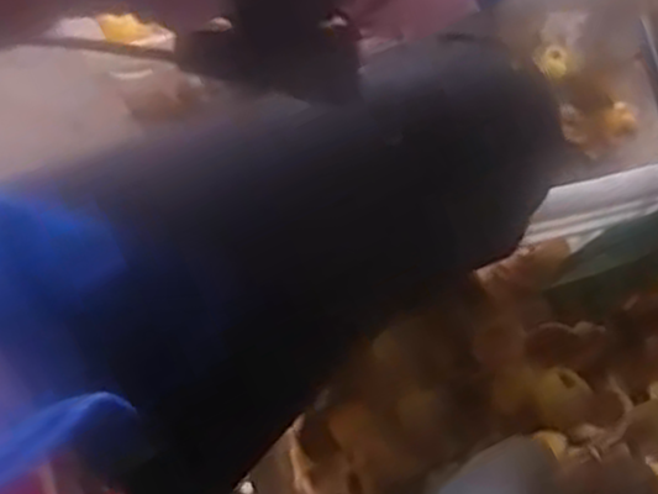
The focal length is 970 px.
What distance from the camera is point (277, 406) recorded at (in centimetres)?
43.3

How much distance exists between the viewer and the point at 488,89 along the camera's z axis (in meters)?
0.393

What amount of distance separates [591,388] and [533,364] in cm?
3.8

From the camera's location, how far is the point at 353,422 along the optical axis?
601 millimetres

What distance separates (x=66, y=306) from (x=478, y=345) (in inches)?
10.98

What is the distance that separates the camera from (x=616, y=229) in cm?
59.7

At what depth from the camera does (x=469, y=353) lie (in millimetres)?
584

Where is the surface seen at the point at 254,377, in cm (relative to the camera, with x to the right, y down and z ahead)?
(-3.0, 5.4, 41.7)

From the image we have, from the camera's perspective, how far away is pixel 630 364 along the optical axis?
1.907 ft

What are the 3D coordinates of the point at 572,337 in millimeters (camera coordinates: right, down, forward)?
(145, 54, 569)

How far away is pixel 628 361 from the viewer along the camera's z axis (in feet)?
1.907

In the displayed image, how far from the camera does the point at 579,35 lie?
0.871m

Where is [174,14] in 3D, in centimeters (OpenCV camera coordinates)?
(-5.3, -8.1, 33.6)

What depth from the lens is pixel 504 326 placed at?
58.1cm

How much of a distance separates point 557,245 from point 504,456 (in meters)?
0.215
